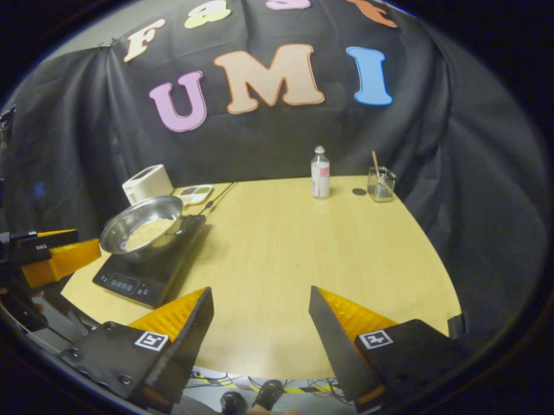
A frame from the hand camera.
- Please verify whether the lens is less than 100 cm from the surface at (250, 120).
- Yes.
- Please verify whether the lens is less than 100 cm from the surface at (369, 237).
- Yes.
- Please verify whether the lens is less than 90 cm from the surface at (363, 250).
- Yes.
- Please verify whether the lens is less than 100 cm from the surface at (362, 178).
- Yes.
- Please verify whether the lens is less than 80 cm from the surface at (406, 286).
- Yes.
